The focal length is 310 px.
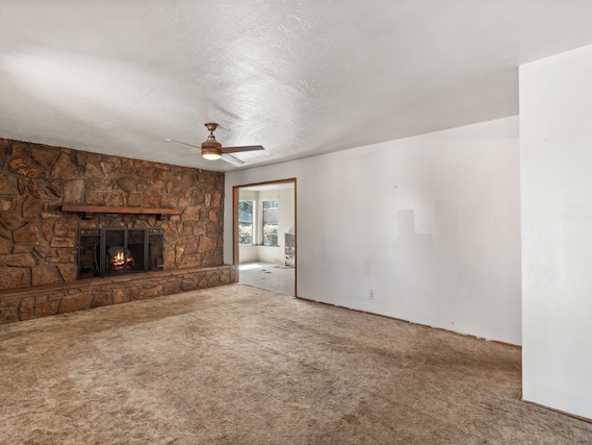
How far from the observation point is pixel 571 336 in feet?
6.80

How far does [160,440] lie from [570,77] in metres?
3.46

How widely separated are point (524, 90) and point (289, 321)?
3.32m

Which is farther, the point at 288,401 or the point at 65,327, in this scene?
the point at 65,327

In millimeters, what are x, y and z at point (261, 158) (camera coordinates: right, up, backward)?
(-584, 1073, -5232)

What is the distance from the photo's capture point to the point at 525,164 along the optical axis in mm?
2265

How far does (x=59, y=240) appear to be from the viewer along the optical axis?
15.1 ft

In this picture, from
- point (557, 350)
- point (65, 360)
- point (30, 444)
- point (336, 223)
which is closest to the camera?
point (30, 444)

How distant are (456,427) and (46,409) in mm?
2678

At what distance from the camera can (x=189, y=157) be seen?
524 cm

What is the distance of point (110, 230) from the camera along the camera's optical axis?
5.16m

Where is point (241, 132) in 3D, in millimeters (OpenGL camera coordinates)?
(-657, 1082, -3738)

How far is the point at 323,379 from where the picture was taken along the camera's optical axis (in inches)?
98.7

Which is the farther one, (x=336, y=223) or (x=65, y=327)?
(x=336, y=223)

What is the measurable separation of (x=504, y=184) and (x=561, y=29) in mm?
1794

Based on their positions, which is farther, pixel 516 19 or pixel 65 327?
pixel 65 327

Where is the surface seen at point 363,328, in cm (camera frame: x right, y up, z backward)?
(81, -128, -376)

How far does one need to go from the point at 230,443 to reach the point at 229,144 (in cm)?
346

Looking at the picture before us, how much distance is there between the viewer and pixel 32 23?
5.64 feet

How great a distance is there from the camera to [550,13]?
1700 mm

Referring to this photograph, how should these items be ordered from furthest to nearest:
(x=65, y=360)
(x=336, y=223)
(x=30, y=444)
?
(x=336, y=223)
(x=65, y=360)
(x=30, y=444)

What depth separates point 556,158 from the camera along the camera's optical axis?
2156mm

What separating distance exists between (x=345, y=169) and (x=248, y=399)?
3.44 metres
